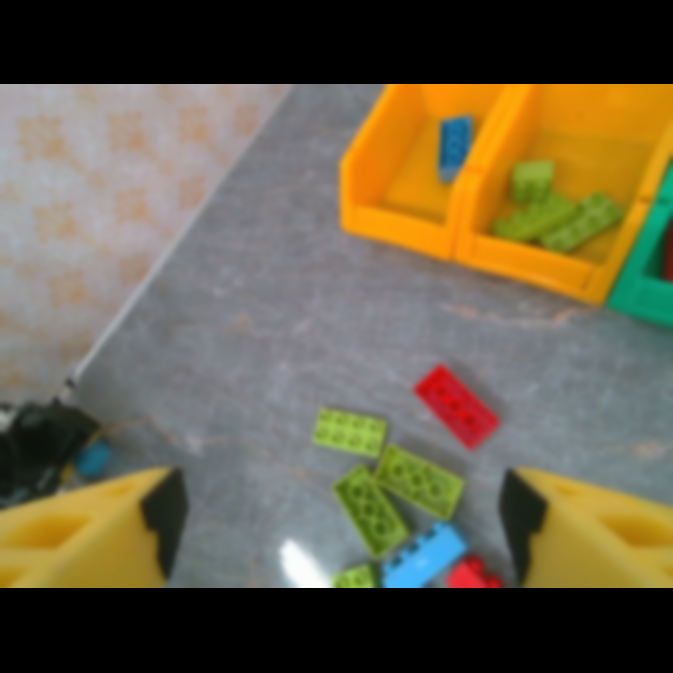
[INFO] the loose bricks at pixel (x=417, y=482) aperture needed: 3 cm.
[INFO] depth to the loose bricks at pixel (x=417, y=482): 32 cm.
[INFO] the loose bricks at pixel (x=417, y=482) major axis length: 7 cm.
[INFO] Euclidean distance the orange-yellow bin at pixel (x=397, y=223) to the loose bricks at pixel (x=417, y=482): 22 cm.
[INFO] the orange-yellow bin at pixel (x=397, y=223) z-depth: 37 cm.
